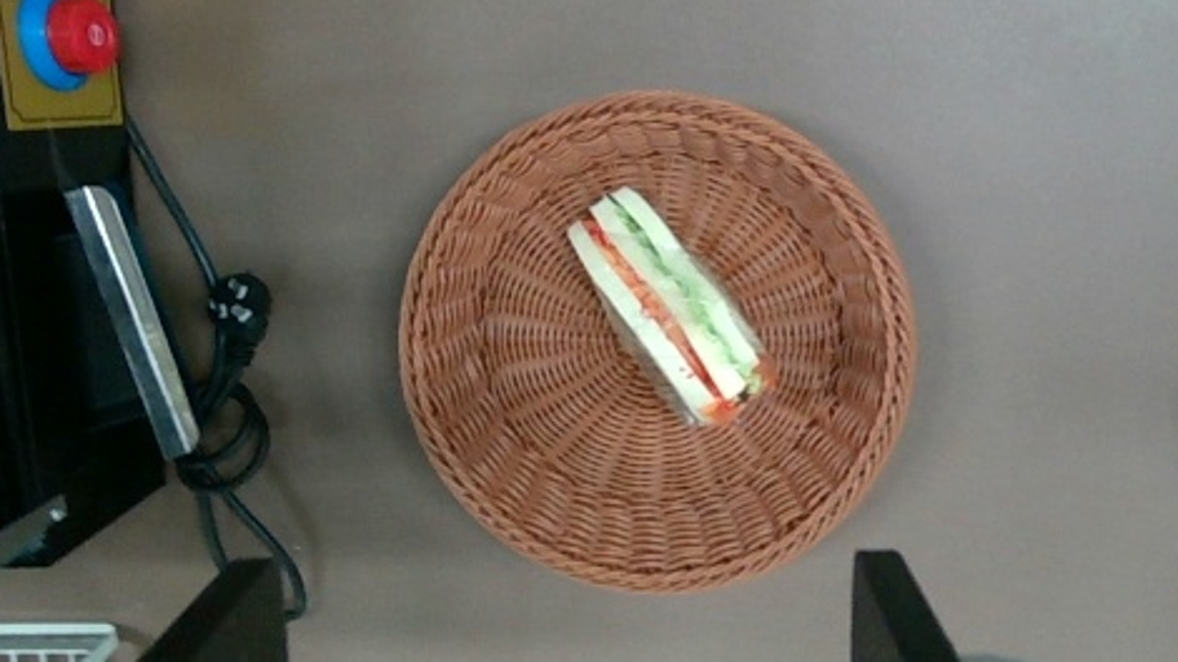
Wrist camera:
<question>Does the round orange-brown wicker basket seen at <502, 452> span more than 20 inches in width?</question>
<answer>no</answer>
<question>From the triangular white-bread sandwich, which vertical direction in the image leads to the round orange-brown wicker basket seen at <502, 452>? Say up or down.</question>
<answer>down</answer>
